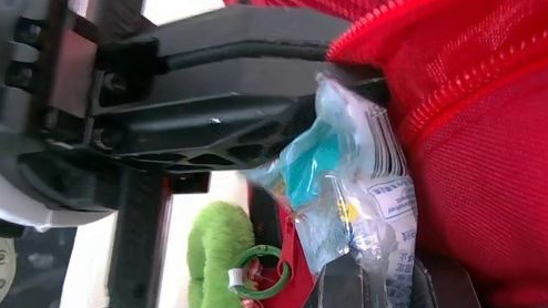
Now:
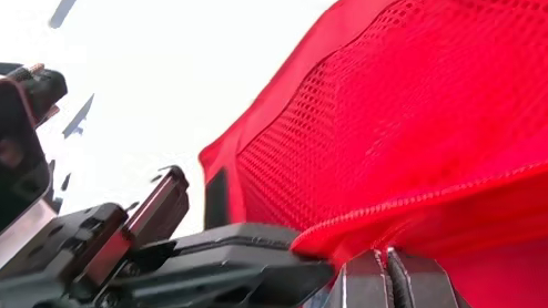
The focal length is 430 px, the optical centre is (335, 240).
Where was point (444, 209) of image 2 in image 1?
moved
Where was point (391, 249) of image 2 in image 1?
moved
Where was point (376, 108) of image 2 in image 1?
out of view
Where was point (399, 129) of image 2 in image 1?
out of view
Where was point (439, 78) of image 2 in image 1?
out of view
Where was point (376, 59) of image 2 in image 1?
out of view
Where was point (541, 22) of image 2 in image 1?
out of view
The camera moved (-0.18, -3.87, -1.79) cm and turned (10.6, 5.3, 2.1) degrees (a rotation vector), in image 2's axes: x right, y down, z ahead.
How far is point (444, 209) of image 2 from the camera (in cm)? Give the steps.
Same point in image 1: it moved, so can't triangulate
Estimated depth: about 9.1 cm
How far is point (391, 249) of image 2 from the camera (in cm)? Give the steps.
Same point in image 1: it moved, so can't triangulate
Estimated depth: about 9.0 cm
